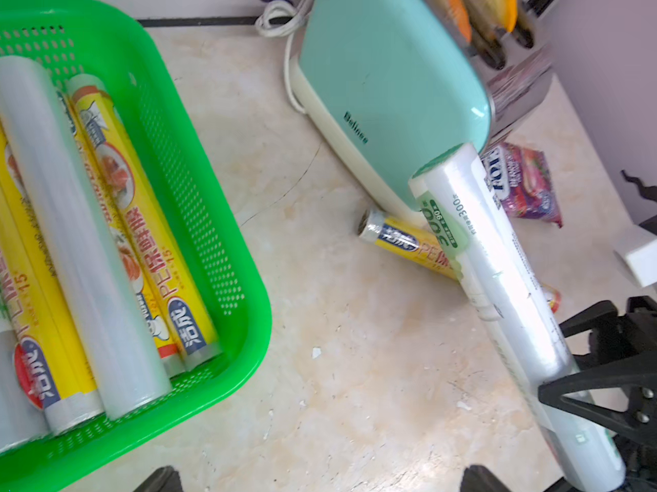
Input: Tapping the green basket at pixel x=79, y=36 on its right edge sends it which way, away from the centre or toward the centre of the image?
Output: away from the centre
Input: To get the plain silvery roll at pixel x=117, y=338 centred in the shot as soon as possible, should the camera turn right or left?
Output: left
Input: To tow the green basket at pixel x=79, y=36 toward the nearer side edge of the picture, do you pull it left?
Output: yes
